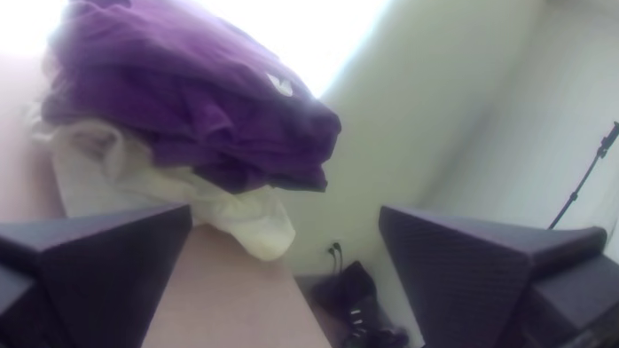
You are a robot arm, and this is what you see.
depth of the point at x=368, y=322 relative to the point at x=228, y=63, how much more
by 46.7 inches
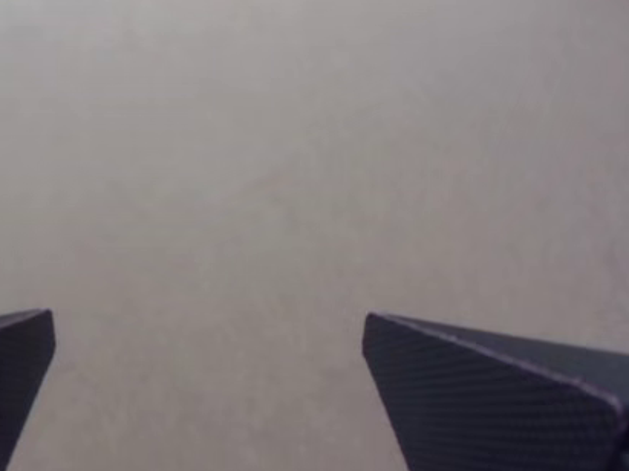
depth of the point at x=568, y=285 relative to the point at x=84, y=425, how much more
by 3.1 inches
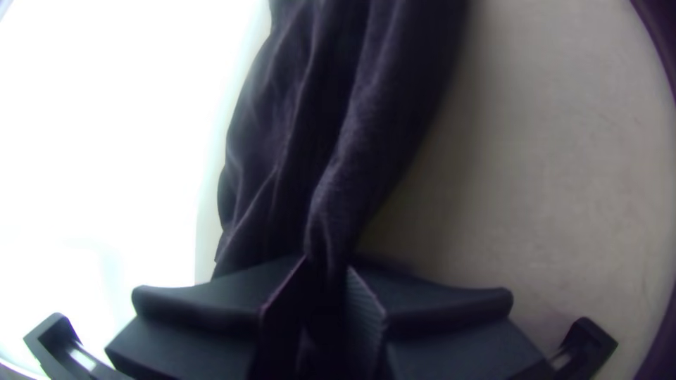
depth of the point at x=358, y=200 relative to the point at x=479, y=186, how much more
by 1.0 inches
